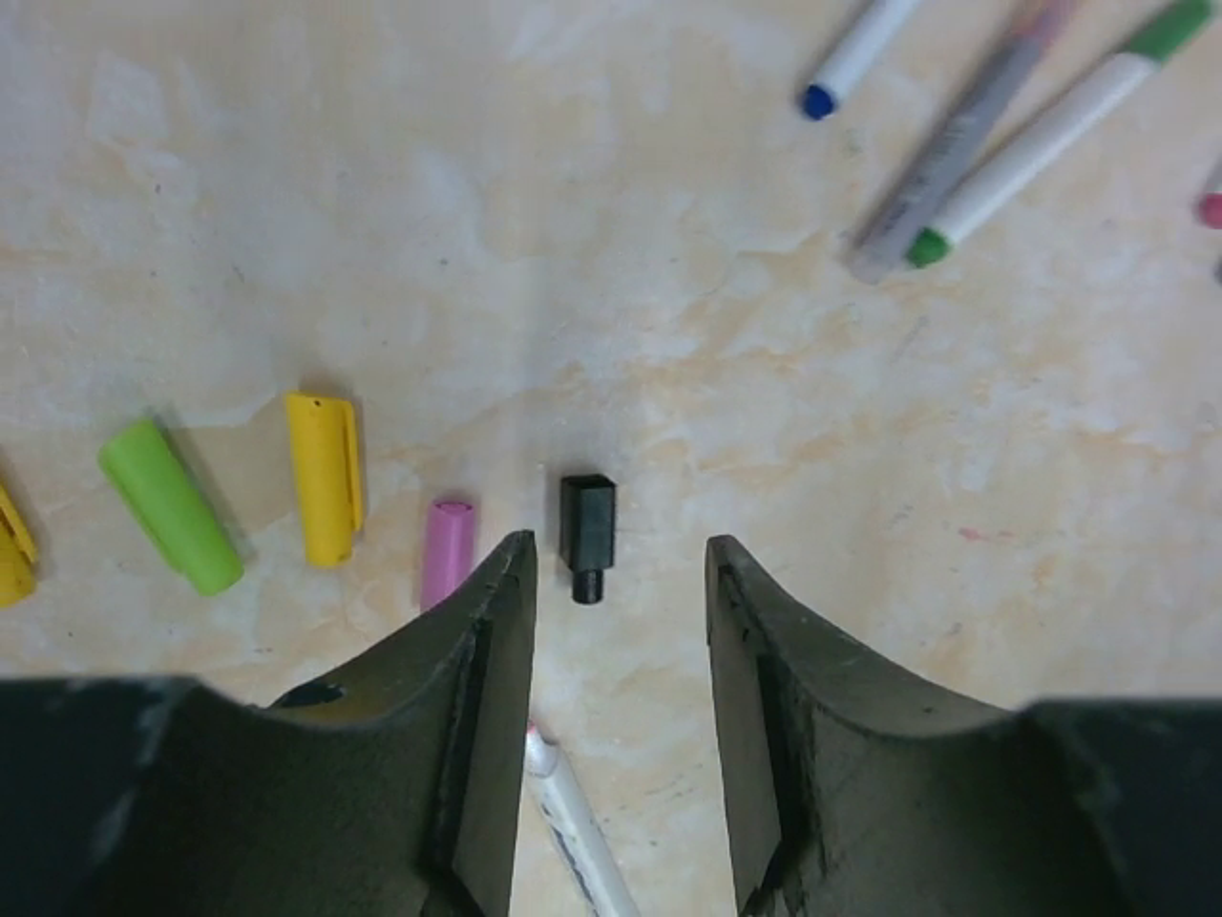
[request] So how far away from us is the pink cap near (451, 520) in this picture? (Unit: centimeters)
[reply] approximately 18.6 centimeters
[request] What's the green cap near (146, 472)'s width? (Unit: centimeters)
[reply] approximately 1.4 centimeters
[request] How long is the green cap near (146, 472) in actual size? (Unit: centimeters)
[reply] approximately 4.0 centimeters
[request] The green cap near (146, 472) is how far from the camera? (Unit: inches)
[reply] approximately 6.3 inches
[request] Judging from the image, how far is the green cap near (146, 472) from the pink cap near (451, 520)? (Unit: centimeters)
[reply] approximately 6.7 centimeters
